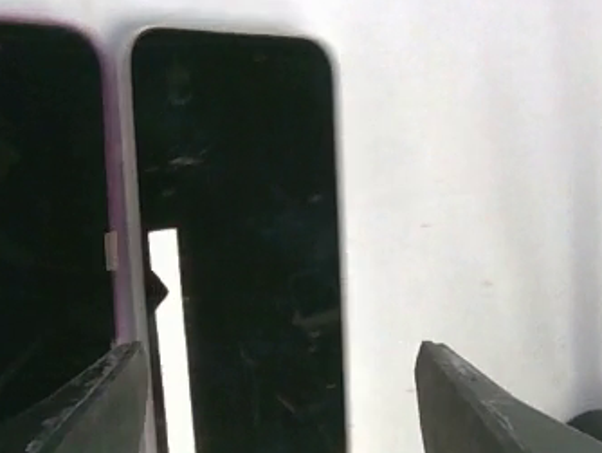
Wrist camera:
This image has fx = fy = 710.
range to the surface at 54,199: 18 cm.
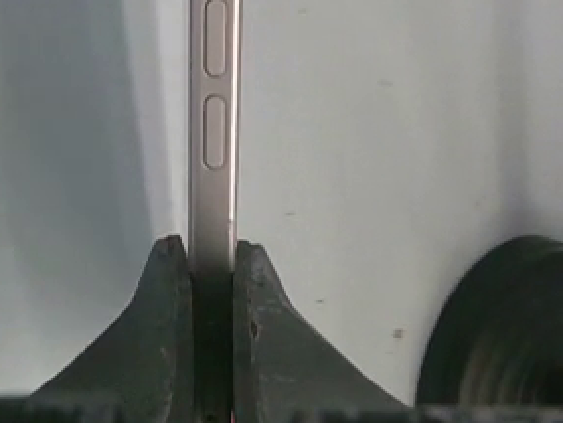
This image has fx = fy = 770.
range to the surface at 368,246: 26 cm.
